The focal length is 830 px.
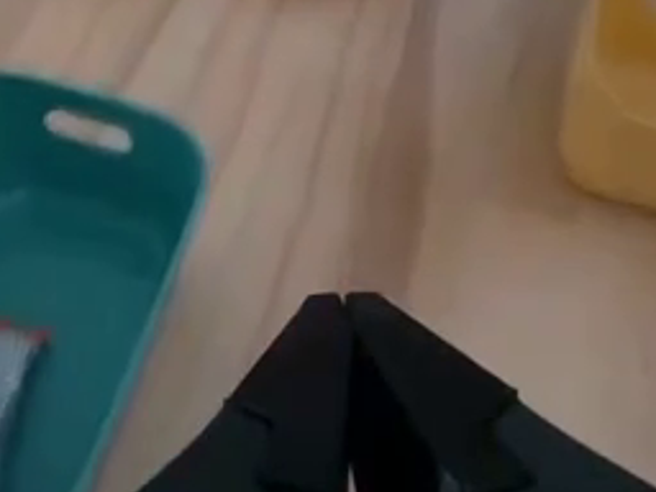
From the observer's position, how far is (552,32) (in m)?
0.43

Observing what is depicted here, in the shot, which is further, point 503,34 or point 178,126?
point 503,34

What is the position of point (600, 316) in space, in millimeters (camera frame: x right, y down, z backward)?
(108, 27, -345)

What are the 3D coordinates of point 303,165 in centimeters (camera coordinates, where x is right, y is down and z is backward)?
(-1.1, -3.6, -36.3)

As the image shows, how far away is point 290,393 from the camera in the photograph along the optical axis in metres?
0.08

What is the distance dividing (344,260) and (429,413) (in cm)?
26.7

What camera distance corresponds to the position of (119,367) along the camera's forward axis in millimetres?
297

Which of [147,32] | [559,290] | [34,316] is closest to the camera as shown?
[34,316]

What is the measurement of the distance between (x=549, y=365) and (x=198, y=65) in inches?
8.00

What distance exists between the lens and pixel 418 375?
0.08m

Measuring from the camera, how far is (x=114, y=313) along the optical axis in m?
0.31

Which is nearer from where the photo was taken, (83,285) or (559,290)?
(83,285)

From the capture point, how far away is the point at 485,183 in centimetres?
37.3

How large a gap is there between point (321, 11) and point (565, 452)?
0.38 meters

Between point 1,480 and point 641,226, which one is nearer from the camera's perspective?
point 1,480

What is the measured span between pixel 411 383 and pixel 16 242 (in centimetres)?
27.0

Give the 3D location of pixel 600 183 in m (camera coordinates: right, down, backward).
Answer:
(0.112, -0.027, -0.352)

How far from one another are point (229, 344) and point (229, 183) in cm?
7.5

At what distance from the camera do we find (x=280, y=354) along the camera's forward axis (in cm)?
8.6

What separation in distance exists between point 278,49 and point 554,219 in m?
0.15

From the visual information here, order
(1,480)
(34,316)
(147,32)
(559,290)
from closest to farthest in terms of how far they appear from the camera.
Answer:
(1,480) < (34,316) < (559,290) < (147,32)

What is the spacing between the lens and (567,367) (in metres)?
0.33

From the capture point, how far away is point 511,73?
16.28 inches
